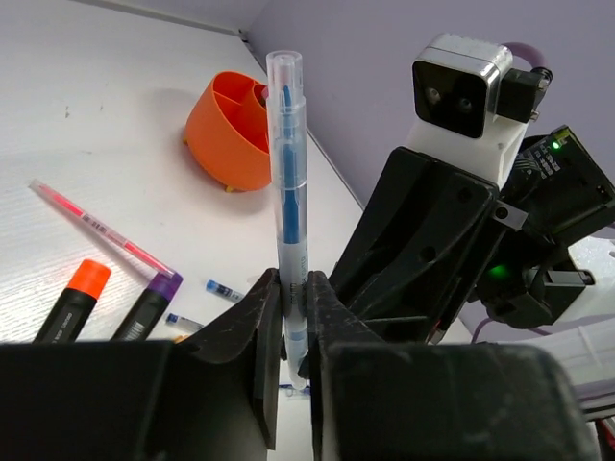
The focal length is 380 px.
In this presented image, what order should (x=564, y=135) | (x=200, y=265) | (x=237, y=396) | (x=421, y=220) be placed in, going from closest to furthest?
1. (x=237, y=396)
2. (x=421, y=220)
3. (x=564, y=135)
4. (x=200, y=265)

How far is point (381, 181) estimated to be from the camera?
0.202m

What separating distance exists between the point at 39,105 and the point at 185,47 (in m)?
0.317

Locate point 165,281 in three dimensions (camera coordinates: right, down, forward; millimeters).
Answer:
(-142, 45, 368)

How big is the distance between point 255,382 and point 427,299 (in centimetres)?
14.6

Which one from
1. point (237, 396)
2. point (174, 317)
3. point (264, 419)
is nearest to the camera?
point (237, 396)

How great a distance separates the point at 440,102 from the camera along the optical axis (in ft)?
0.630

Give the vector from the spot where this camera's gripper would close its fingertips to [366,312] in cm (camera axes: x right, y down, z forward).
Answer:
(3.2, 1.9, 2.3)

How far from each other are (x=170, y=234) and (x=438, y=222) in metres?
0.322

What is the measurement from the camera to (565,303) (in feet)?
0.935

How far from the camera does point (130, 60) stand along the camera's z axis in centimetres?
52.2

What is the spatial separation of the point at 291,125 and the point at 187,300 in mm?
328

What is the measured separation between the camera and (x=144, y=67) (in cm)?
53.6

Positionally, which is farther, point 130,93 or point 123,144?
point 130,93

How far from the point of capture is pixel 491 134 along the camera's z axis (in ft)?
0.630

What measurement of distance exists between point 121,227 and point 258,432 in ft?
1.173

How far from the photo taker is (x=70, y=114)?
0.410m

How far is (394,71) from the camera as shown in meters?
0.726

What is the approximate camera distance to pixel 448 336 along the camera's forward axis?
28.48 inches

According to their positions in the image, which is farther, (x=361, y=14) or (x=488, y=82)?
(x=361, y=14)

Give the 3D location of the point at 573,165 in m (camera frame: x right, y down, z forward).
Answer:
(0.153, -0.041, 0.216)

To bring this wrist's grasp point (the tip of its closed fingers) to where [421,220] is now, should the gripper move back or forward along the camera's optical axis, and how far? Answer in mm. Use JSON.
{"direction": "forward", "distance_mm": 45}

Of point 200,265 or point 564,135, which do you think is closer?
point 564,135

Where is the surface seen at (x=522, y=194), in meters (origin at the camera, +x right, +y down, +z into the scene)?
(0.131, -0.026, 0.230)

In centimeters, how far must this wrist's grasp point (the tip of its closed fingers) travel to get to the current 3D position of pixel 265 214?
41.0

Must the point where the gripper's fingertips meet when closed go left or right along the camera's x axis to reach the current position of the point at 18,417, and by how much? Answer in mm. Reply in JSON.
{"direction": "left", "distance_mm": 18}

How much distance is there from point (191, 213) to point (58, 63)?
0.758 feet
